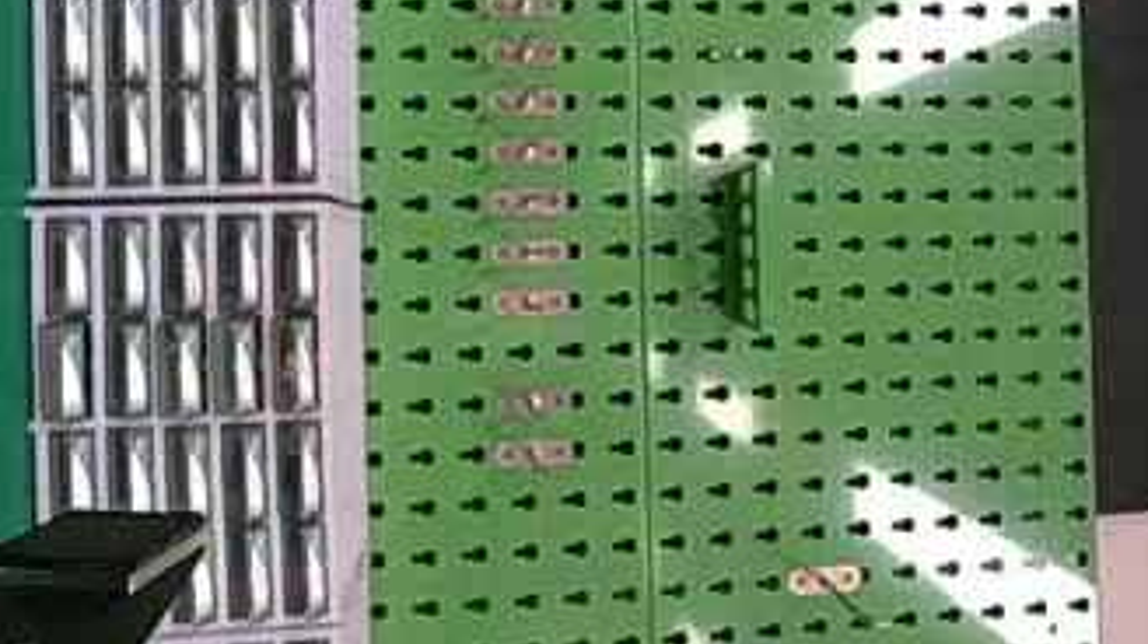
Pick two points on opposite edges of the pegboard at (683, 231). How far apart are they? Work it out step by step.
Actual span ≈ 75.9 cm
Opposite edges: (369, 239), (1083, 221)
Span in pixels = √((1083 − 369)² + (239 − 221)²) = 714 px
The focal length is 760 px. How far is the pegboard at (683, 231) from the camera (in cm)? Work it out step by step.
Distance from the camera = focal length × actual span ÷ span in pixels = 760 × 75.9 ÷ 714 = 80.8 cm
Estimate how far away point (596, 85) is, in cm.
76.8
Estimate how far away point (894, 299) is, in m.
0.794
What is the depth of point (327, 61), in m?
0.621
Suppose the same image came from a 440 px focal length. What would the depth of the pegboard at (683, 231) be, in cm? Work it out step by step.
Distance from the camera = focal length × actual span ÷ span in pixels = 440 × 75.9 ÷ 714 = 46.8 cm
